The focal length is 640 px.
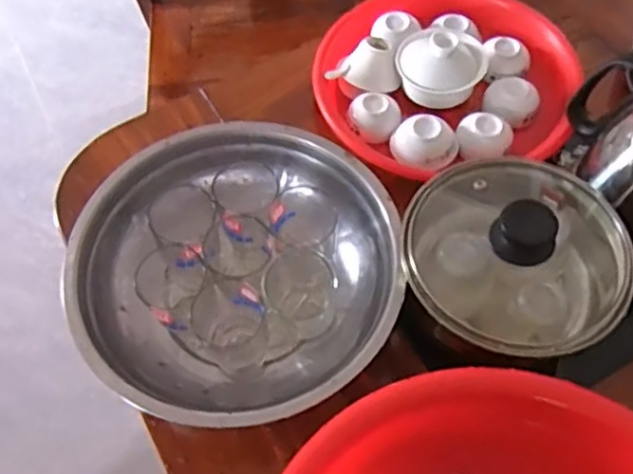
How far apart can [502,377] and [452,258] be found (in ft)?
0.314

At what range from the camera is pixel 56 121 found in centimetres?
164.1

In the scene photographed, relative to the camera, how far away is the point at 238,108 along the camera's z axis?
2.209 ft

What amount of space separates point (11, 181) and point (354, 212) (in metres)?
1.267

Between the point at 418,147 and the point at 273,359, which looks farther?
the point at 418,147

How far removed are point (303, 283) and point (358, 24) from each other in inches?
12.22

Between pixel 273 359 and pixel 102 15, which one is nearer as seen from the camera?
pixel 273 359

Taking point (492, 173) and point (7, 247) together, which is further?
point (7, 247)

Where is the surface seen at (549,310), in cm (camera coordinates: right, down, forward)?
(16.4, 5.2, 46.2)

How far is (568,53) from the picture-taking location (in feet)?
2.123

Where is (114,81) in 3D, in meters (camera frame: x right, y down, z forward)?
(-0.552, -0.426, 1.731)

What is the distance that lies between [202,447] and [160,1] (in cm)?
102.4

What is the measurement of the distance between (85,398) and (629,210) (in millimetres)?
1024

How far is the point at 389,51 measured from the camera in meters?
0.641

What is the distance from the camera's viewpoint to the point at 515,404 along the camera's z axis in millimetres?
423

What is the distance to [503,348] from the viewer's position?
1.457ft

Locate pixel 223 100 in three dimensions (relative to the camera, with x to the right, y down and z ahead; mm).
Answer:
(-98, -144, 675)

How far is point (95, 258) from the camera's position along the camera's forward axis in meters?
0.524

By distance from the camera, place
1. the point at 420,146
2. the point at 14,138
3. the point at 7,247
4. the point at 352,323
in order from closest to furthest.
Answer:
the point at 352,323, the point at 420,146, the point at 7,247, the point at 14,138

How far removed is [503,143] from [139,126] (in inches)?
14.15

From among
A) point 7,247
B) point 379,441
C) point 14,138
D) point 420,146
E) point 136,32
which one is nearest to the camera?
point 379,441

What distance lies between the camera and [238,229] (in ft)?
1.685

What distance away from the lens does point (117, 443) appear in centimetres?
116.7
